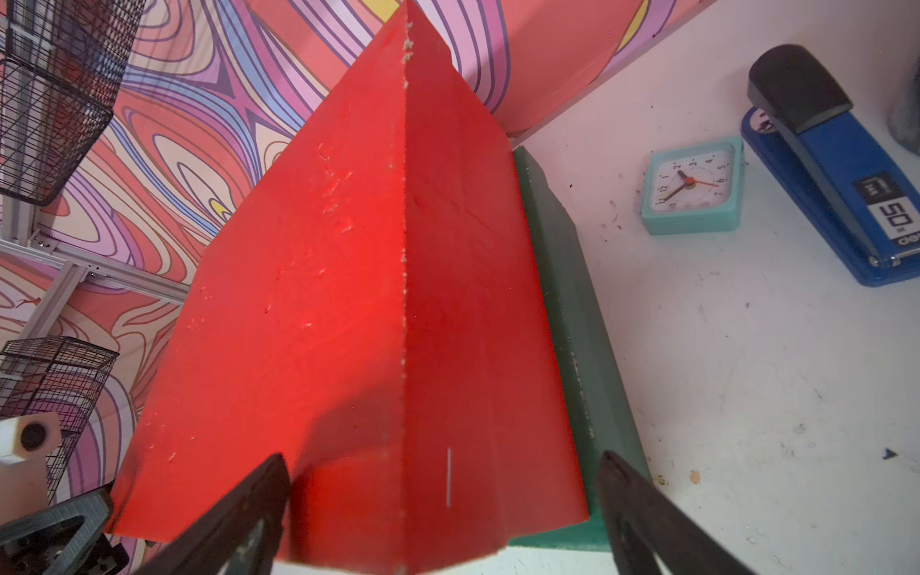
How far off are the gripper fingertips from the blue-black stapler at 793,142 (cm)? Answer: approx 29.0 centimetres
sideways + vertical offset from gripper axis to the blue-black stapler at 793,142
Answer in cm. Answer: You'd move 22.6 centimetres right and 7.3 centimetres up.
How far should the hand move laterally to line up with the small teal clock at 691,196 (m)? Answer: Close to 0.192 metres right.
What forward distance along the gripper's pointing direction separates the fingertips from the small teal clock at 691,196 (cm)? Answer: Close to 19.6 centimetres.
